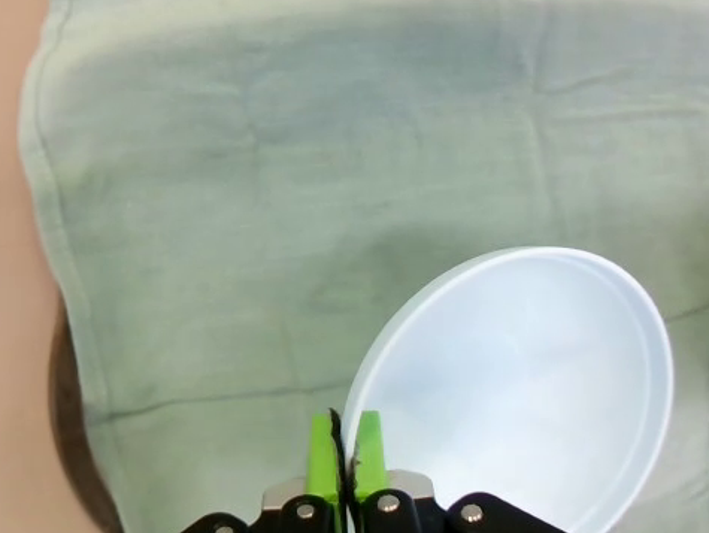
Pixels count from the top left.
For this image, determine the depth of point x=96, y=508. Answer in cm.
19.9 cm from the camera.
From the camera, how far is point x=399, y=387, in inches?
About 6.2 in from the camera.
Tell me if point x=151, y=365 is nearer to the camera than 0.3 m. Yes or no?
yes
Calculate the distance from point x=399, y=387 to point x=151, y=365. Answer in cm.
Straight line: 10.0 cm.
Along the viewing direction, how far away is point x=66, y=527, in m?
About 0.195 m from the camera.
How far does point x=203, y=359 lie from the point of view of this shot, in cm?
I'd estimate 20.1 cm.
